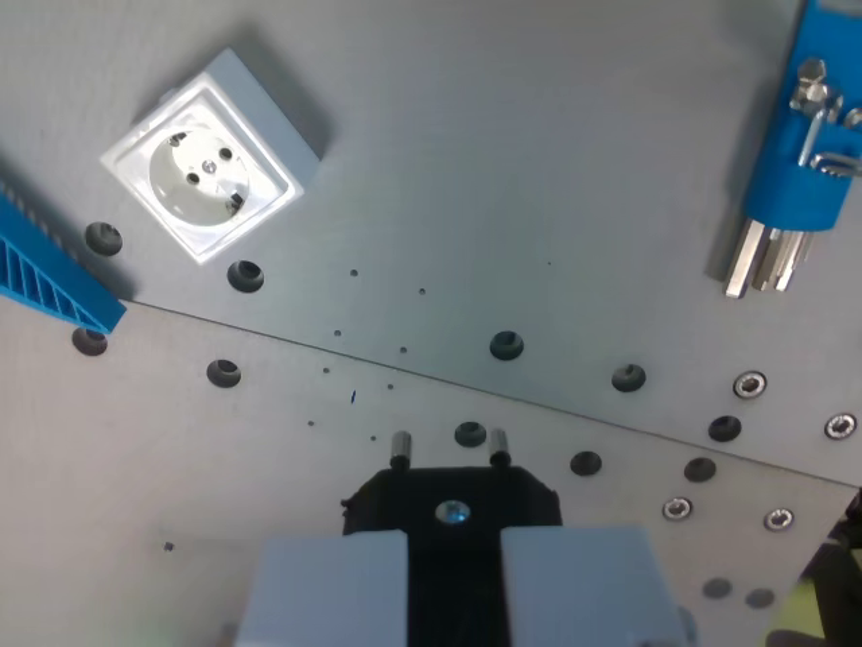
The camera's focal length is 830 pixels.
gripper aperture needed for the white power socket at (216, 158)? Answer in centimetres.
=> 7.0 cm
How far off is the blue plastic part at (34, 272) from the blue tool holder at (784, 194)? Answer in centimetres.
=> 34.4 cm
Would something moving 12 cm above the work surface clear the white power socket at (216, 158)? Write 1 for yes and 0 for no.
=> 1
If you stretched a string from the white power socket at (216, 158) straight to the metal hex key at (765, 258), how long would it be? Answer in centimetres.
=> 25.7 cm
